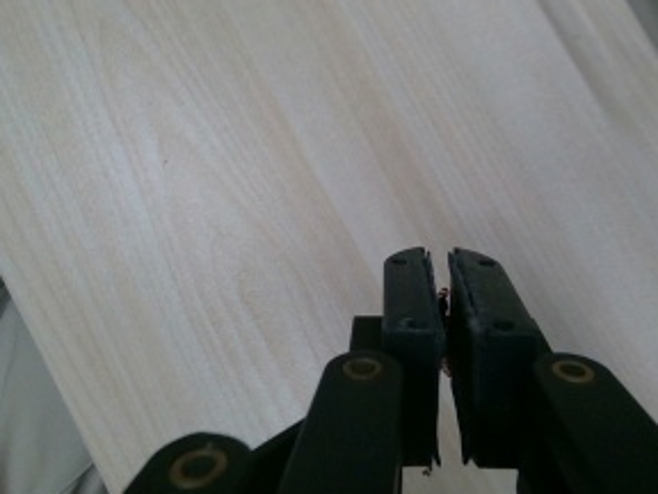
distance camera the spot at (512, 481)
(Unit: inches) 5.7 inches
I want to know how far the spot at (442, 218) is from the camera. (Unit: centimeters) 15.2 centimeters
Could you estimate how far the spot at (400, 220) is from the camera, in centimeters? 15.4 centimeters
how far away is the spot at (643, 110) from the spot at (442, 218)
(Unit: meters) 0.071 meters
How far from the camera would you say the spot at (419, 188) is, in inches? 6.1 inches
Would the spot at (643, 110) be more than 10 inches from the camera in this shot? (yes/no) no
